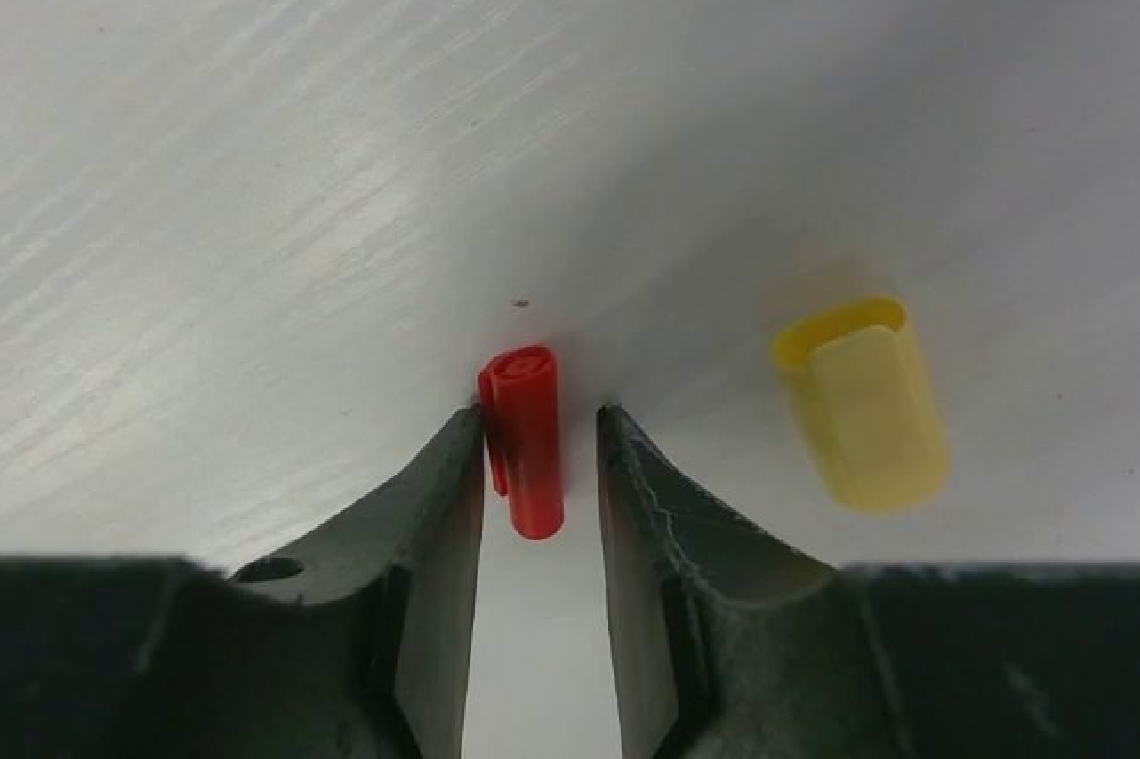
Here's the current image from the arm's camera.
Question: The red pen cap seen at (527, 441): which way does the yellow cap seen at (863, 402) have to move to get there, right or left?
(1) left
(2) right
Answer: 1

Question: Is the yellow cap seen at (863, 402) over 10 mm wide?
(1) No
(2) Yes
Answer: 2

